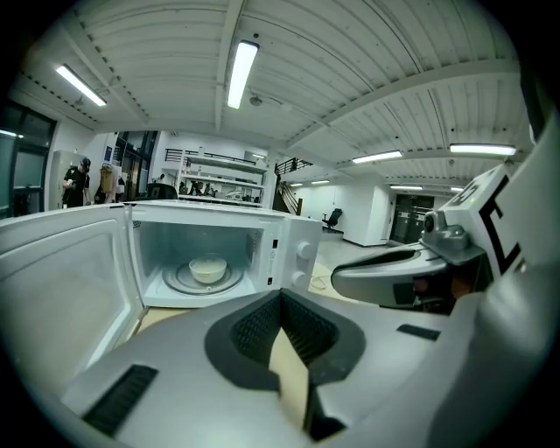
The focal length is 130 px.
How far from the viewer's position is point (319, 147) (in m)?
3.312

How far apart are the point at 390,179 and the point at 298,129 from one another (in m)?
4.020

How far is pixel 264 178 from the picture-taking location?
11.041 ft

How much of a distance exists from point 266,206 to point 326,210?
3024mm

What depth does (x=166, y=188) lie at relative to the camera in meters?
0.936

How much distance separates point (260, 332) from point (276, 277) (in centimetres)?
26.0

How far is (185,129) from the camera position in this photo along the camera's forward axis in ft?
7.796

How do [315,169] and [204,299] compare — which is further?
[315,169]

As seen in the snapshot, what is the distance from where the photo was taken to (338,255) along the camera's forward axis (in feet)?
10.465

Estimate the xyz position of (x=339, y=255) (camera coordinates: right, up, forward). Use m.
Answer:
(1.567, -0.796, 3.173)

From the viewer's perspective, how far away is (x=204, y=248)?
48.4 centimetres

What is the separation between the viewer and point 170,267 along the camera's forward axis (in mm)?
343

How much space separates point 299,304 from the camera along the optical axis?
78 mm

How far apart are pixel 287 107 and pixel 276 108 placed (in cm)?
48.5

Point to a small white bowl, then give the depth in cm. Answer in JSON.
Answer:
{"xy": [207, 268], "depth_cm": 31.3}

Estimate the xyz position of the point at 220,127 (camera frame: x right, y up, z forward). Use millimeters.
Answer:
(-1392, 2321, 2565)

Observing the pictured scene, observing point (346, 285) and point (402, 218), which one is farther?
point (402, 218)

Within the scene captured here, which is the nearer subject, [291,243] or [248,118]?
[291,243]
